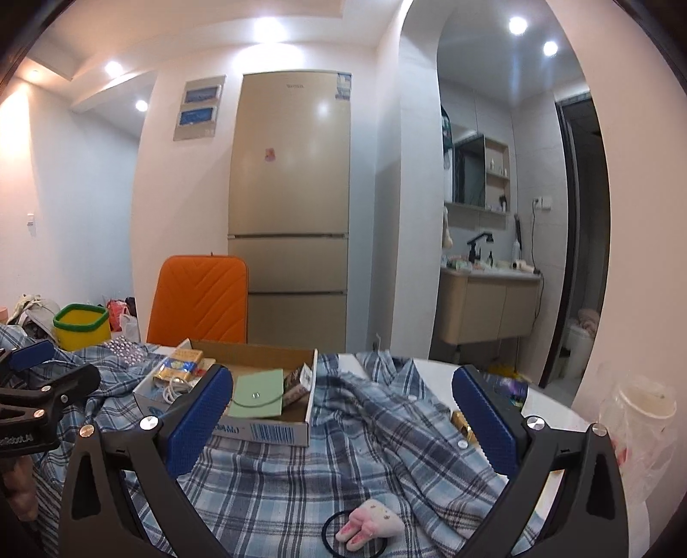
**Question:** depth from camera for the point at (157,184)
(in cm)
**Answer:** Approximately 133.2 cm.

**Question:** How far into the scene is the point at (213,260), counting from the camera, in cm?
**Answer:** 67.6 cm, roughly.

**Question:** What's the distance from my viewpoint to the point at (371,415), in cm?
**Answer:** Somewhere near 28.7 cm.

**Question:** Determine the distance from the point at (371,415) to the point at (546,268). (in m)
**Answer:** Roughly 1.865 m in a straight line.

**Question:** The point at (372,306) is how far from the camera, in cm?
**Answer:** The camera is 163.6 cm from the point at (372,306).

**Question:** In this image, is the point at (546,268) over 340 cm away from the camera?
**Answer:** Nope

